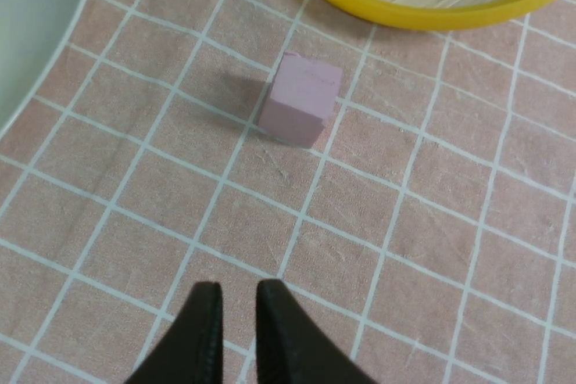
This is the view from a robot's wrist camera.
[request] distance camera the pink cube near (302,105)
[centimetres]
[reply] Its depth is about 27.8 centimetres.
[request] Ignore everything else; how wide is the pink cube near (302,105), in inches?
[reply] Maybe 1.4 inches.
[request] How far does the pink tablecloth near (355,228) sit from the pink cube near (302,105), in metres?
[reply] Just about 0.075 metres.
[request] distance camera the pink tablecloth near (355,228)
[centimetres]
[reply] Somewhere near 29.2 centimetres.
